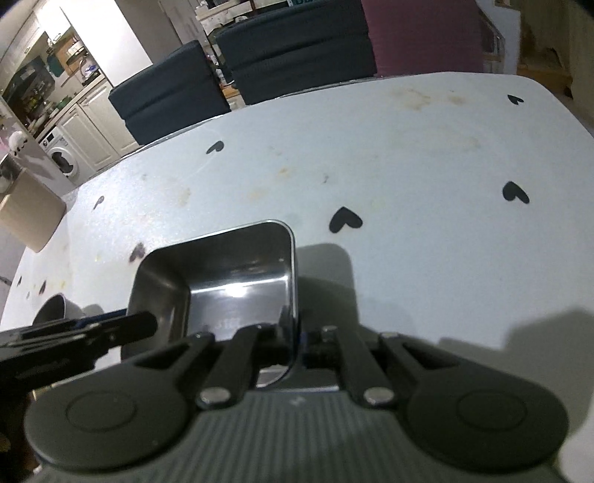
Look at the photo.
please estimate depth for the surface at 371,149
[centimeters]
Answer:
approximately 26.1 cm
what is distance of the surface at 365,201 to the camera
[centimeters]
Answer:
approximately 23.0 cm
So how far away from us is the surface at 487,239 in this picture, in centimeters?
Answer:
approximately 17.7 cm
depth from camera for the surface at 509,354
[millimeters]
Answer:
approximately 133 mm
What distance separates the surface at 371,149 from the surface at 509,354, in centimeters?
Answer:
approximately 22.6 cm
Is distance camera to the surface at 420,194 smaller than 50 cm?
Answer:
yes
